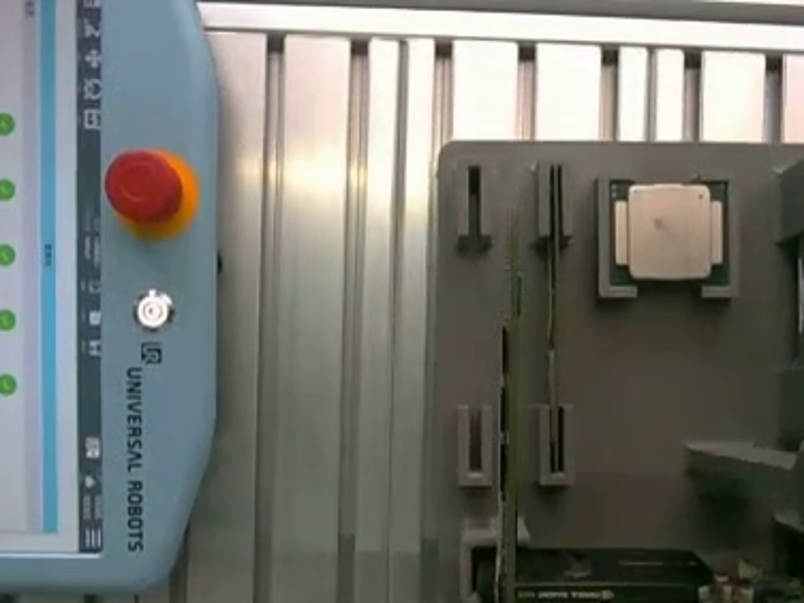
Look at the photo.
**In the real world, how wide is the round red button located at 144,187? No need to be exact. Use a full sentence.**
In reality, the round red button located at 144,187 is 3 centimetres wide.

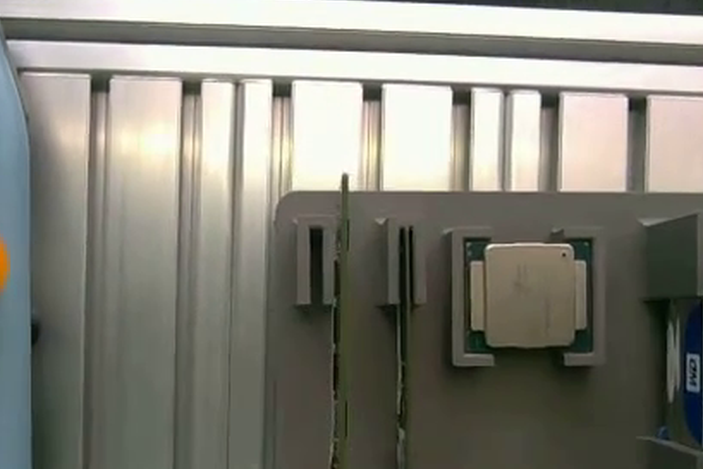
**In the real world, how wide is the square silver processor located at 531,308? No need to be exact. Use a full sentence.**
In reality, the square silver processor located at 531,308 is 4 centimetres wide.

